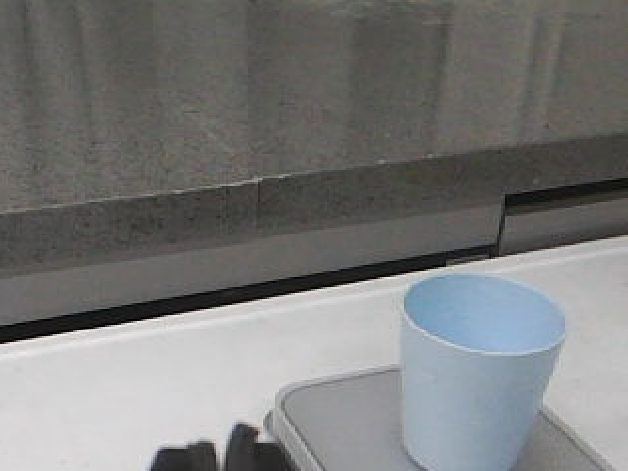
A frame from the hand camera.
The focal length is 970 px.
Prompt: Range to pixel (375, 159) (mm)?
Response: That's 705 mm.

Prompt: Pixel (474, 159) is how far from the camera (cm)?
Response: It's about 74 cm away.

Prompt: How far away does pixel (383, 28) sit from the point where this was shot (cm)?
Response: Looks like 106 cm.

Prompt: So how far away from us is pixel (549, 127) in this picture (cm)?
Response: I'd estimate 79 cm.

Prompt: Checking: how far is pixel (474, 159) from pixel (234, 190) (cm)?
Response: About 19 cm.

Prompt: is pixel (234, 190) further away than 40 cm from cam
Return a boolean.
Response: true

